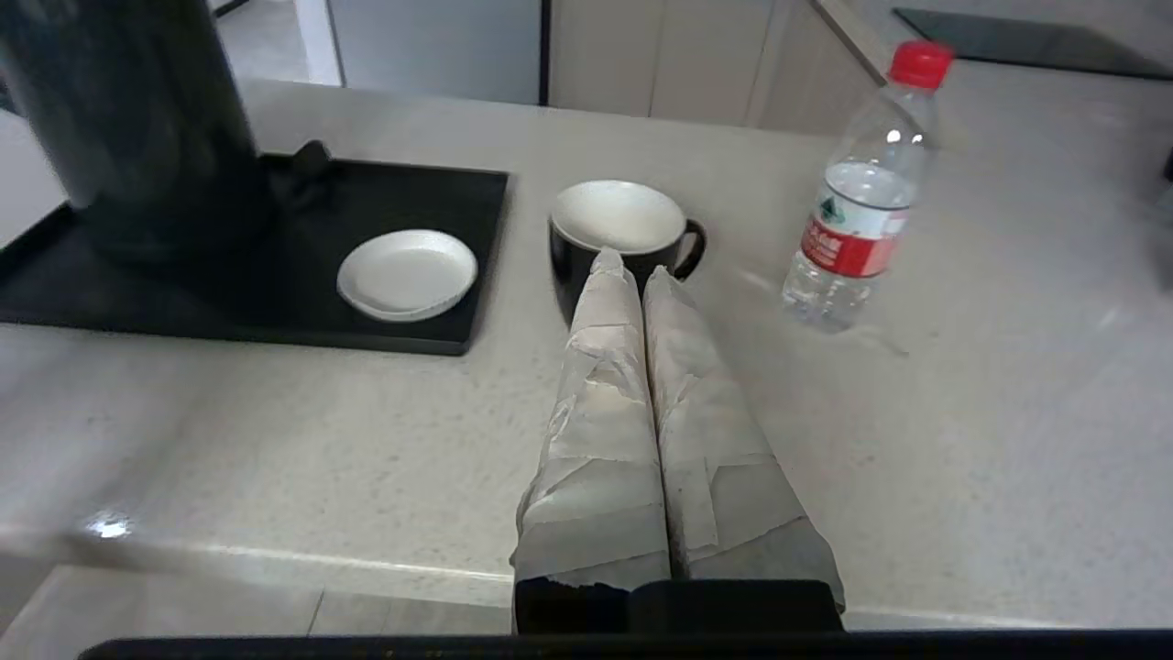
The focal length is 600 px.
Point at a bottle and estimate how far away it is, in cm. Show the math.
Position in the image: (877, 166)
Edge pixels: (811, 325), (929, 43)
Apparent size = sqrt((929 - 811)^2 + (325 - 43)^2) = 306 px
Real size ≈ 19.7 cm
Depth = focal length * real size / apparent size = 600 * 19.7 / 306 = 38.6 cm
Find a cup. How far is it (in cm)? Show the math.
Position in the image: (620, 216)
Edge pixels: (551, 261), (681, 211)
Apparent size = sqrt((681 - 551)^2 + (261 - 211)^2) = 139 px
Real size ≈ 9.2 cm
Depth = focal length * real size / apparent size = 600 * 9.2 / 139 = 39.7 cm
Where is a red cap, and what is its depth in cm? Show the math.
Position in the image: (922, 58)
Edge pixels: (894, 56), (945, 71)
Apparent size = sqrt((945 - 894)^2 + (71 - 56)^2) = 53 px
Real size ≈ 2.9 cm
Depth = focal length * real size / apparent size = 600 * 2.9 / 53 = 32.8 cm
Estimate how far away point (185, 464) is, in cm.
33.9
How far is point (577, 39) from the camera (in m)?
1.736
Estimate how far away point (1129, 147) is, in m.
0.767
